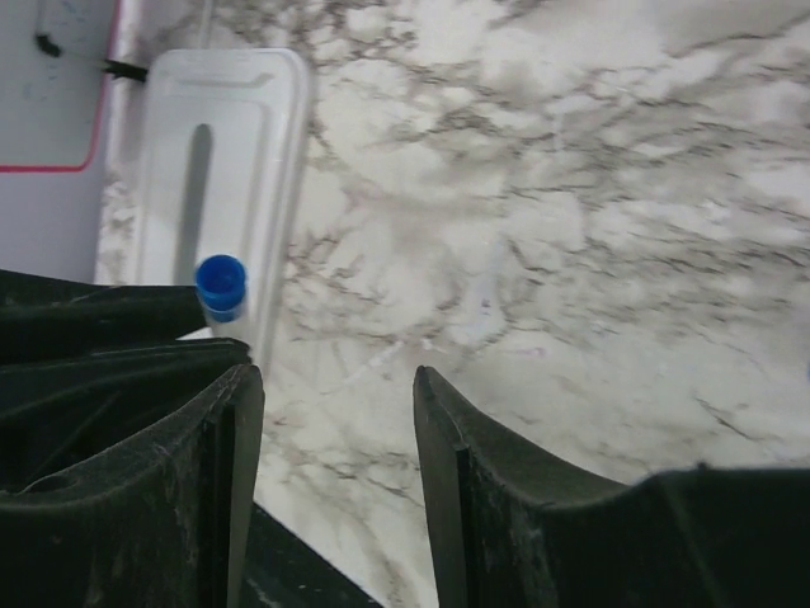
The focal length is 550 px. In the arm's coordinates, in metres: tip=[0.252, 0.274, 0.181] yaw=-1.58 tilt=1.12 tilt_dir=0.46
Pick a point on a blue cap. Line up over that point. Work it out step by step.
Blue cap: at (220, 272)
Where the gripper would land: (581, 357)
Gap right in the image ≈ -0.016 m
Gap up in the image ≈ 0.028 m
Image right, in the arm's axes = (cos(yaw), sin(yaw)) = (cos(-1.58), sin(-1.58)) = (-0.009, -1.000)
Image up, in the arm's axes = (-sin(yaw), cos(yaw)) = (1.000, -0.009)
Move = gap right × image right + gap up × image up = -0.016 × (-0.009, -1.000) + 0.028 × (1.000, -0.009) = (0.028, 0.016) m
Target = tip + move = (0.252, 0.274) + (0.028, 0.016) = (0.280, 0.290) m
Distance to move = √(0.028² + 0.016²) = 0.032 m
Lined up before the move (within 0.02 m)? 0.032 ≥ 0.02, so no
